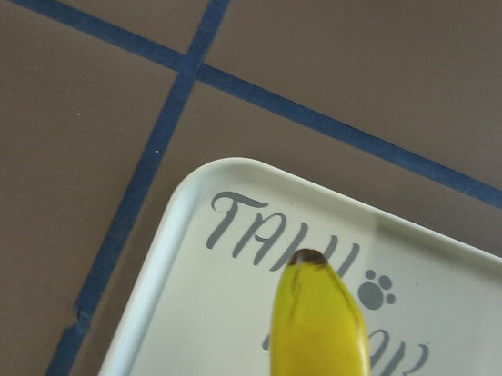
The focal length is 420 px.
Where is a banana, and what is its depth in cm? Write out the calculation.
Location: (318, 336)
Edge pixels: (272, 322), (364, 322)
Apparent size = 364 - 272 = 92 px
Actual size ≈ 2.9 cm
Distance = focal length × actual size / apparent size = 420 × 2.9 / 92 = 13.2 cm
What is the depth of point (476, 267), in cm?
22.1
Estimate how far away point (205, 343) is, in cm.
20.2
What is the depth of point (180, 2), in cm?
22.1
